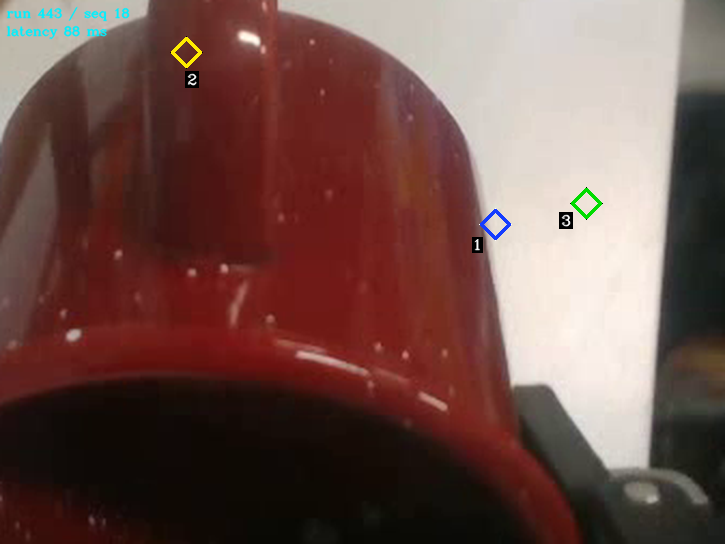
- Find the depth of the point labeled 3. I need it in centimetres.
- Around 40.7 cm
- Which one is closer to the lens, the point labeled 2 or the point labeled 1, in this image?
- The point labeled 2
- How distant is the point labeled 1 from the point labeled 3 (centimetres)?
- Around 2.9 cm
